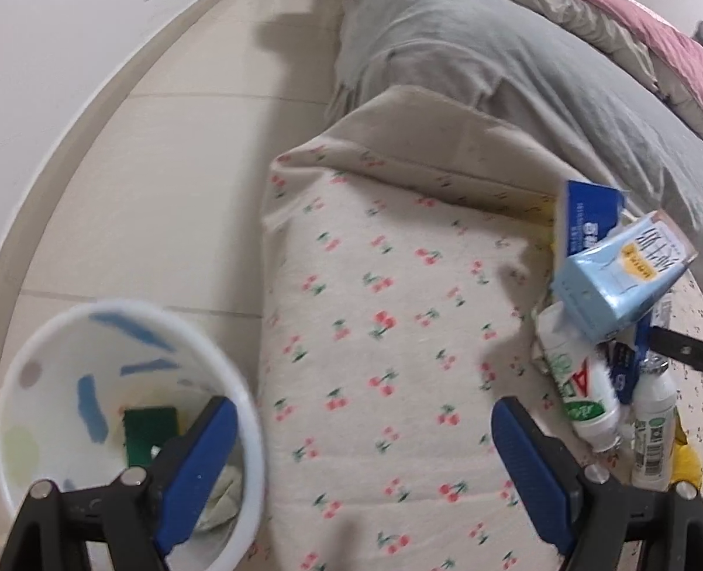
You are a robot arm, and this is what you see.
1. From the camera, how far is the floor at [156, 174]?
[1] 61.9 centimetres [2] 247.3 centimetres [3] 98.2 centimetres [4] 155.8 centimetres
1
2. Depth to the bin at [57, 349], please.
[1] 51.0 centimetres [2] 17.7 centimetres [3] 30.1 centimetres
2
3. Depth comparison between the spot at pixel [79, 137] and the table at [378, 408]: which is farther?
[1] the table at [378, 408] [2] the spot at pixel [79, 137]
2
4. depth of the spot at pixel [421, 35]
[1] 12.4 centimetres [2] 7.0 centimetres [3] 38.8 centimetres [4] 22.0 centimetres
4
5. Which is the closer of the two, the spot at pixel [481, 330] or the spot at pixel [396, 407]?
[1] the spot at pixel [481, 330] [2] the spot at pixel [396, 407]
2
6. Estimate depth: the spot at pixel [375, 235].
[1] 9.0 centimetres [2] 24.4 centimetres [3] 14.8 centimetres [4] 40.1 centimetres
2
